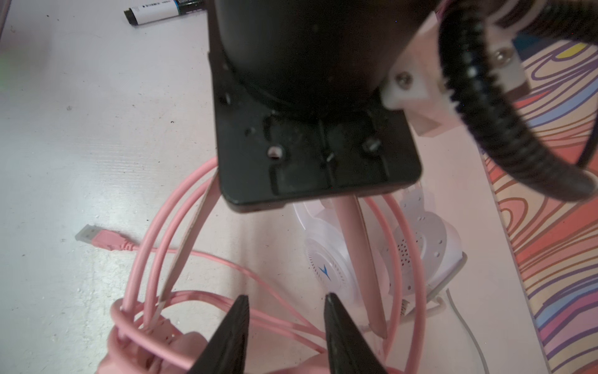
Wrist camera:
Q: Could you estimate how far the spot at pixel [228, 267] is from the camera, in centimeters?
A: About 23.7 cm
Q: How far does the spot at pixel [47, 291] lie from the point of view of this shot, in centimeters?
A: About 19.3 cm
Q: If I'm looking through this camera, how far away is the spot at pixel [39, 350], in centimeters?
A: About 18.2 cm
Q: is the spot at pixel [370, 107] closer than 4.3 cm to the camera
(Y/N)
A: N
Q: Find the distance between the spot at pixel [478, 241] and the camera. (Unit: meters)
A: About 0.341 m
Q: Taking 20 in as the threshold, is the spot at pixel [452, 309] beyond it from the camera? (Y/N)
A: N
